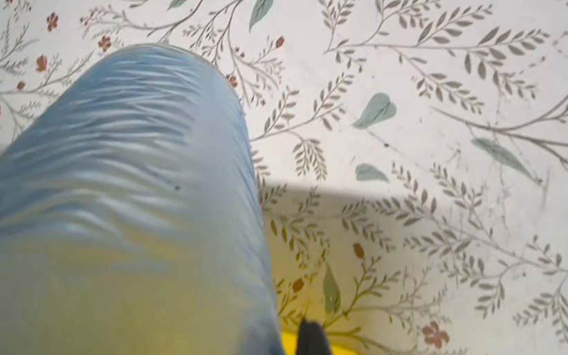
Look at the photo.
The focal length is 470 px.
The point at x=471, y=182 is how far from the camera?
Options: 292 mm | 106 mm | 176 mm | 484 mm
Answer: 292 mm
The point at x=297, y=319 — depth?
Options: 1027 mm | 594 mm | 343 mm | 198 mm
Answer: 343 mm
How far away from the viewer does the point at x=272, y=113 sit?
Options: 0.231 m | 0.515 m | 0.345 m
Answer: 0.345 m
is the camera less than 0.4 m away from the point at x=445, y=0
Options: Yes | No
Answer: Yes
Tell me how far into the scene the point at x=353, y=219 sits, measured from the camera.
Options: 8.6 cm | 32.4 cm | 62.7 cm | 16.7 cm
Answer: 32.4 cm
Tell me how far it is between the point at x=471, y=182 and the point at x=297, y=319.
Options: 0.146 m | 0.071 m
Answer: 0.146 m
